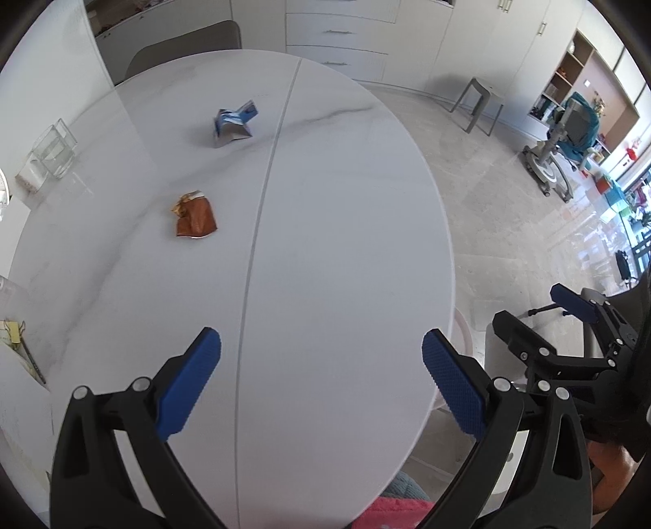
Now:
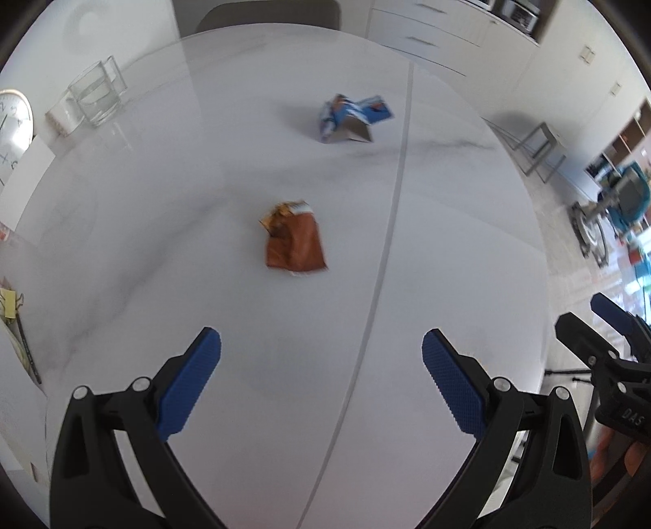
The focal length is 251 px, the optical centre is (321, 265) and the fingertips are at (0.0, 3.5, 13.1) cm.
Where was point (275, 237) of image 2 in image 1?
[182, 217]
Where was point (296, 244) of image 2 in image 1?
[193, 218]
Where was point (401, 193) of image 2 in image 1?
[272, 167]
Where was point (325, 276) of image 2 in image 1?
[217, 235]
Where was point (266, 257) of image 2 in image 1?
[177, 231]
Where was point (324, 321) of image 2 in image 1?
[218, 265]
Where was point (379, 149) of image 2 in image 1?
[258, 140]
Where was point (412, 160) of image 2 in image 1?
[284, 140]
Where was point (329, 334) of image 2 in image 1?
[222, 273]
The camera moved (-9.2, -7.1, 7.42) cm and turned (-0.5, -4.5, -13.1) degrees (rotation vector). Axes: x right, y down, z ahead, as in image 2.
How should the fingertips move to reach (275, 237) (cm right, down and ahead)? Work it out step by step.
In image 1: (182, 217)
Lens distortion: too large to triangulate
Estimated depth ~ 20.3 cm
Right of the camera = (x - centre x) * depth / focal length = (275 - 321) * 20.3 / 251 = -3.7 cm
Down from the camera = (y - centre y) * depth / focal length = (237 - 265) * 20.3 / 251 = -2.3 cm
From the fingertips = (right, down, depth) - fingertips = (-3.7, -2.3, 20.3) - (0.0, 3.5, 13.1) = (-3.7, -5.8, 7.2) cm
Is that point where the fingertips would close? no
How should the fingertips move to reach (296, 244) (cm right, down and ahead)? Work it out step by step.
In image 1: (193, 218)
Lens distortion: too large to triangulate
Estimated depth ~ 20.0 cm
Right of the camera = (x - centre x) * depth / focal length = (296 - 321) * 20.0 / 251 = -2.0 cm
Down from the camera = (y - centre y) * depth / focal length = (244 - 265) * 20.0 / 251 = -1.7 cm
From the fingertips = (right, down, depth) - fingertips = (-2.0, -1.7, 20.0) - (0.0, 3.5, 13.1) = (-2.0, -5.2, 6.9) cm
Is that point where the fingertips would close? no
